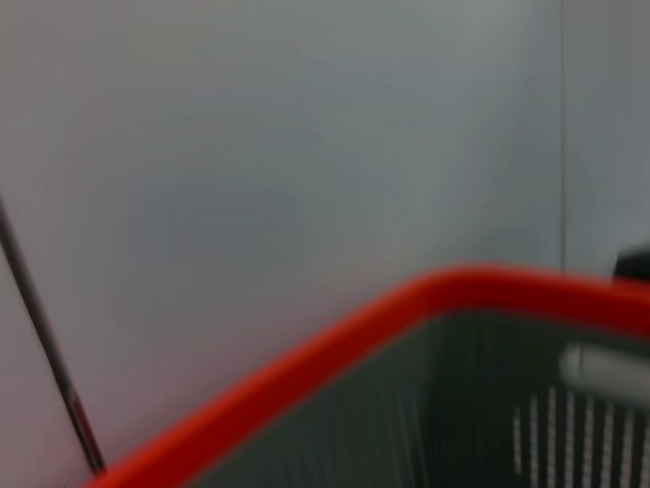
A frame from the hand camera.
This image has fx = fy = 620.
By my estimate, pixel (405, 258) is 37.2 centimeters from the camera.
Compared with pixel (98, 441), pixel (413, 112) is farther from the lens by 8.4 centimeters.
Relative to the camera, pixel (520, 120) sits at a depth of 43.5 centimeters.
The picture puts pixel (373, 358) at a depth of 32.8 centimeters.
